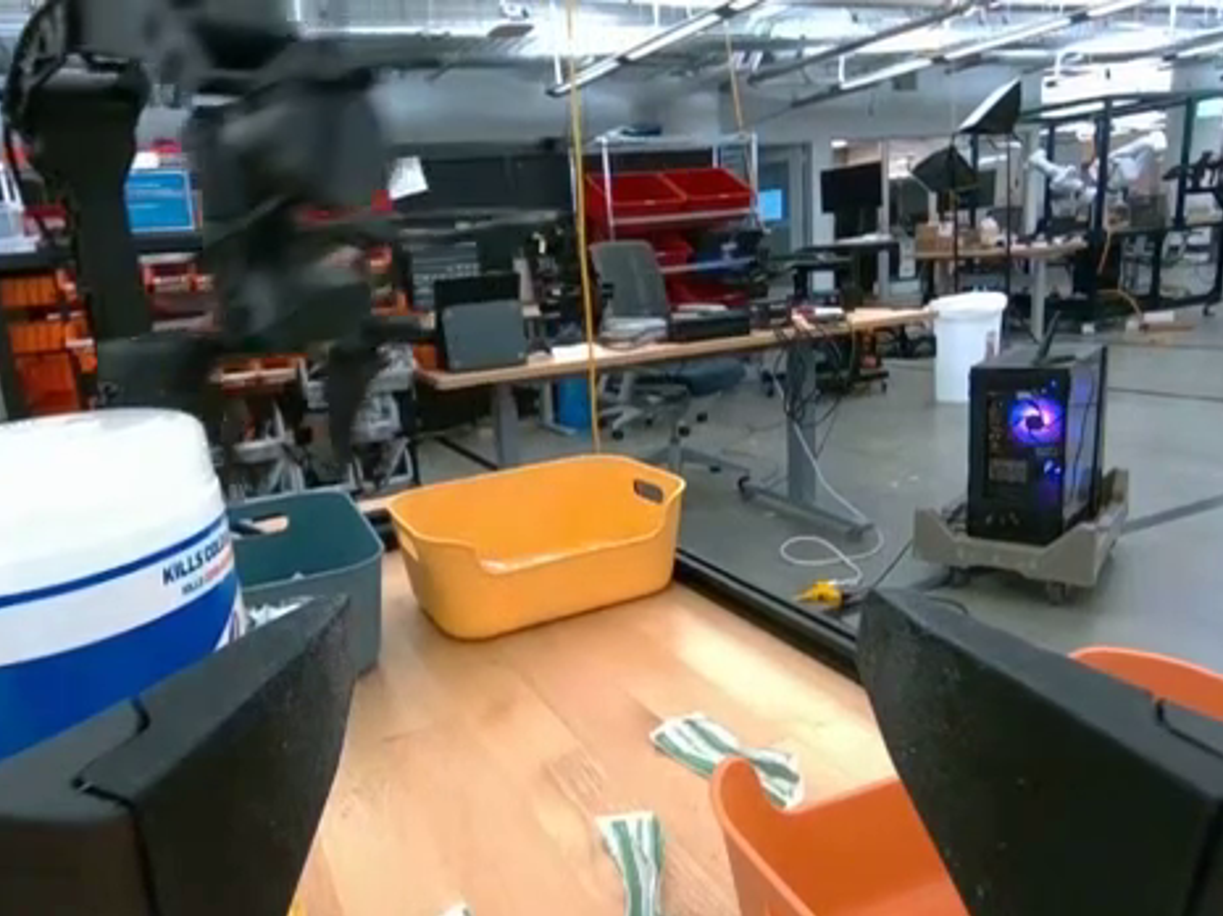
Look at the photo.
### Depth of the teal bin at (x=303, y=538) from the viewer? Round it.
about 69 cm

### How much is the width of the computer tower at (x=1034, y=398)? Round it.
about 37 cm

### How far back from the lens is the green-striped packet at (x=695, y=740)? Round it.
about 44 cm

